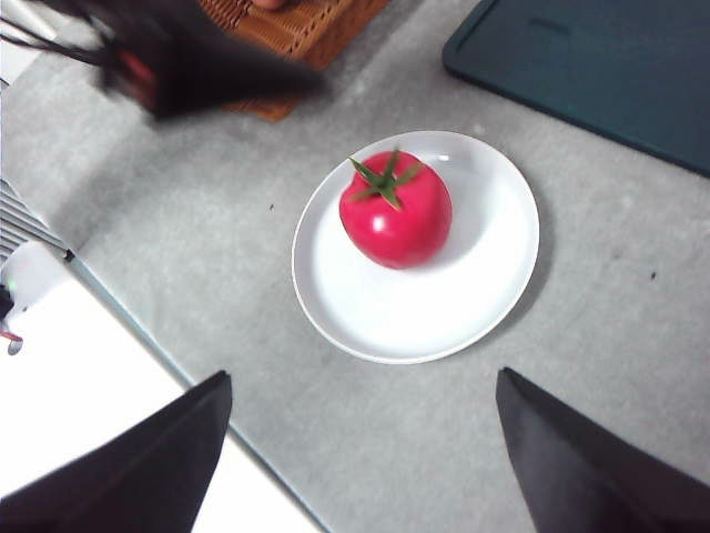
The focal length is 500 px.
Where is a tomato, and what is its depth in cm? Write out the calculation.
Pixel: (395, 204)
Opposite edges: (381, 263), (411, 154)
Apparent size = sqrt((411 - 381)^2 + (263 - 154)^2) = 113 px
Actual size ≈ 7.9 cm
Distance = focal length * actual size / apparent size = 500 * 7.9 / 113 = 35.0 cm
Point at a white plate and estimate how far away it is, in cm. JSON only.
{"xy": [419, 313], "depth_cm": 35.9}
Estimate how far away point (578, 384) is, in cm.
31.0
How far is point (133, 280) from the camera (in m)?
0.466
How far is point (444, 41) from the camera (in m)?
0.454
